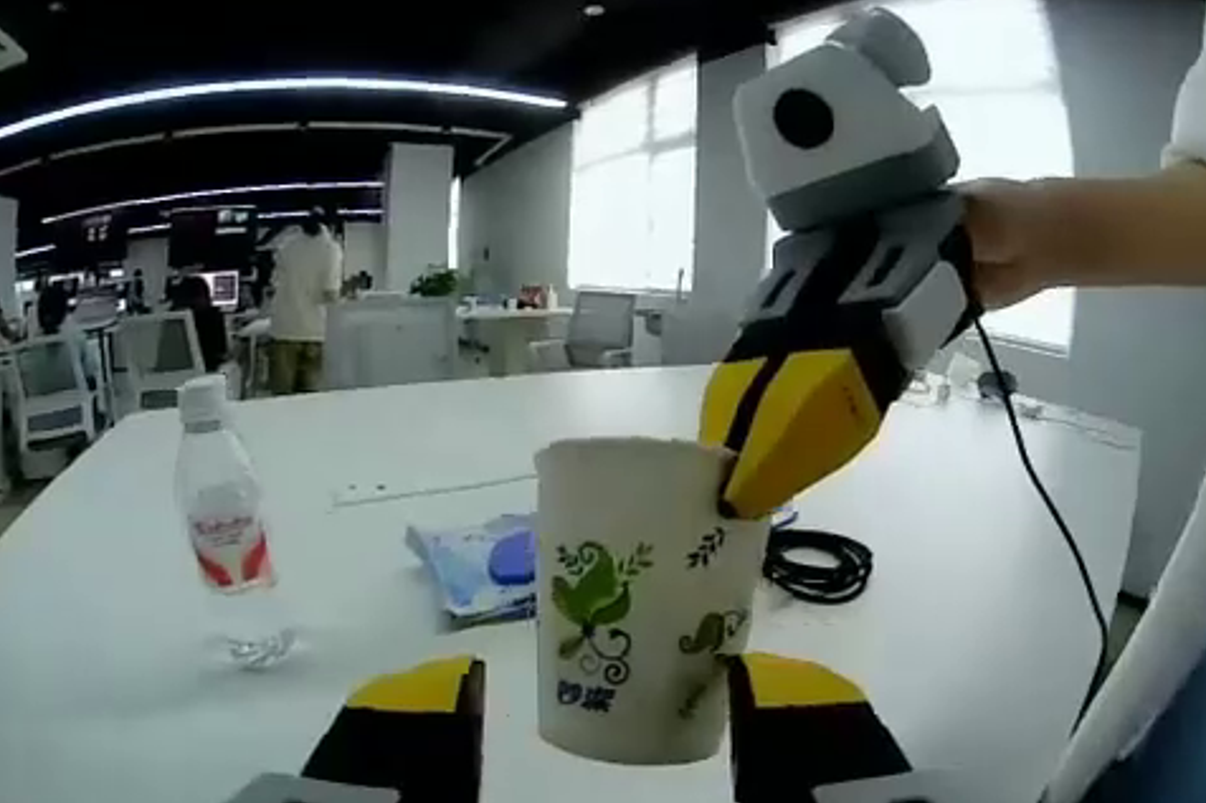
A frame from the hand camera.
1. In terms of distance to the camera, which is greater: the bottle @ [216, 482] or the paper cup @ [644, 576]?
The bottle.
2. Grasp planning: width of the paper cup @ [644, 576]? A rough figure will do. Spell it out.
Six centimetres.
